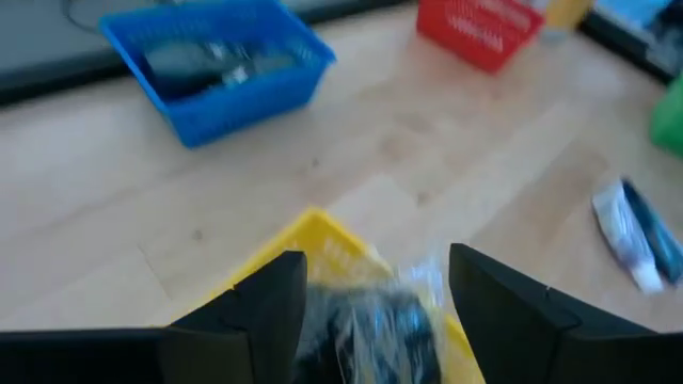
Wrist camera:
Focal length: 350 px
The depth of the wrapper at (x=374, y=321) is 17.8 centimeters.
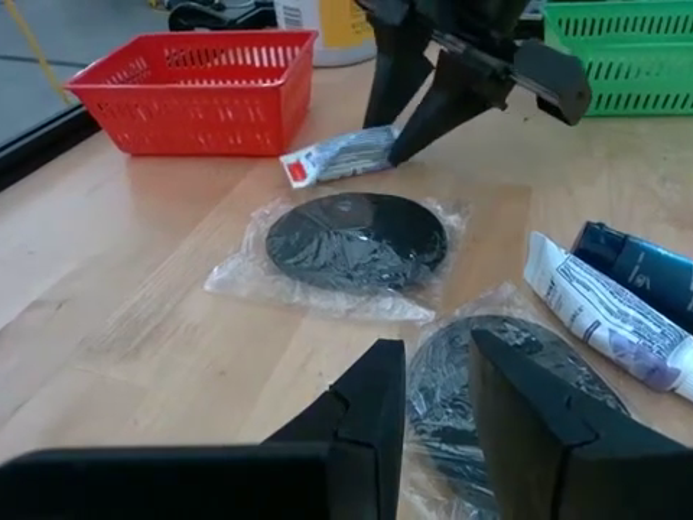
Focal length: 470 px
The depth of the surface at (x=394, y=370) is 8.3 centimeters.
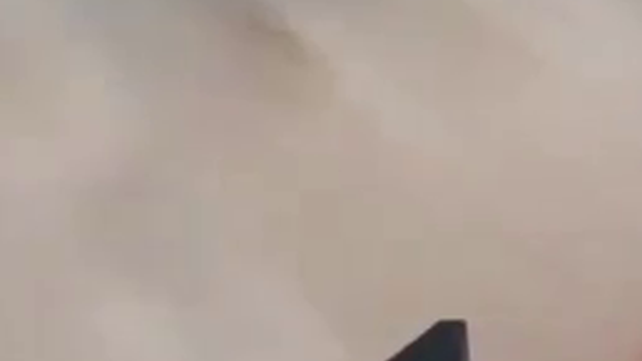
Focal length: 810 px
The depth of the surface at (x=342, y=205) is 22.8 centimeters.
